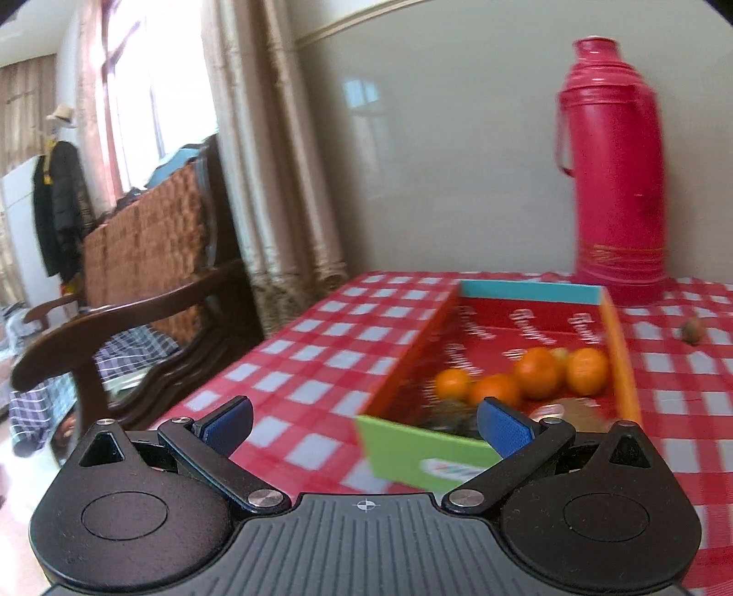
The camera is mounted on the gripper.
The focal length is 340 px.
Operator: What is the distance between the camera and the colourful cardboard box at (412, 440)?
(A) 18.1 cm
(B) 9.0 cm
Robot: A
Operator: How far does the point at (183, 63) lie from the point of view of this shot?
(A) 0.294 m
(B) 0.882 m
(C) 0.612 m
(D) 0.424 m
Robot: B
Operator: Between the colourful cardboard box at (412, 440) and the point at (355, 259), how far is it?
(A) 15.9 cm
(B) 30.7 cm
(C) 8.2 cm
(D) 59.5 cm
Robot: D
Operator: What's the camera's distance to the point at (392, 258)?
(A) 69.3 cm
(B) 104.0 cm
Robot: A
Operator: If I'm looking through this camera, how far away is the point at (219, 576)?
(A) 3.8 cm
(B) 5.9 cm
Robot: A
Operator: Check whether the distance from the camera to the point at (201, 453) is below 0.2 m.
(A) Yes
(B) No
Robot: A
